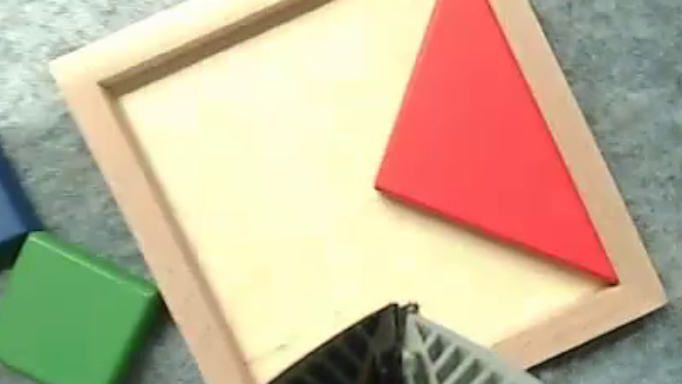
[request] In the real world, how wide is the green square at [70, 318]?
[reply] 3.7 cm
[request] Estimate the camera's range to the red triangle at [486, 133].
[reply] 20.3 cm
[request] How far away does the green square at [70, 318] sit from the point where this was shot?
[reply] 19.8 cm
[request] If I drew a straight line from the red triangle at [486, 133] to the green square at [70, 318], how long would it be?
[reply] 11.8 cm
